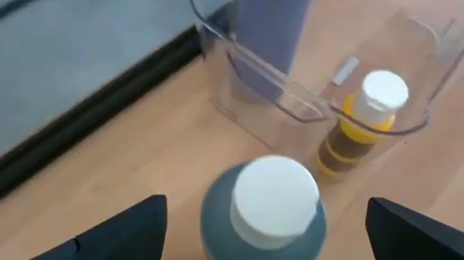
Tap the grey bottle at pixel column 262, row 222 on its side farthest from the yellow bottle at pixel column 368, row 114. Does it scoot right or left as the camera sees it?
right
In a top-to-bottom list of what's in the photo, would the lilac bottle at pixel column 279, row 15 be placed ahead of the grey bottle at pixel column 262, row 222?
yes
Project the centers of the yellow bottle at pixel column 368, row 114 and the lilac bottle at pixel column 279, row 15 onto the image's horizontal axis. Which end of the resulting interval, left or right, comes from the yellow bottle at pixel column 368, row 114?
right
